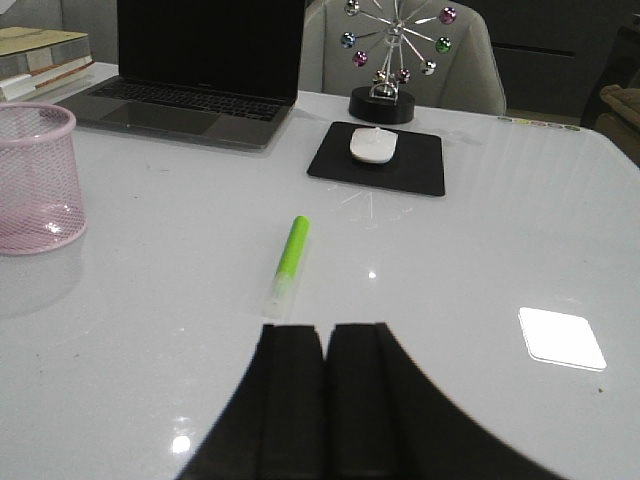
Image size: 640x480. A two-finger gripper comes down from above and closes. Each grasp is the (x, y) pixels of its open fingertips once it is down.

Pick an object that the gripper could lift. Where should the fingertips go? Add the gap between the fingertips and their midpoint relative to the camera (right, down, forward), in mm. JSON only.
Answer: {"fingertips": [[272, 250], [314, 256]], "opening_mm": 37, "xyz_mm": [-21, 22, 432]}

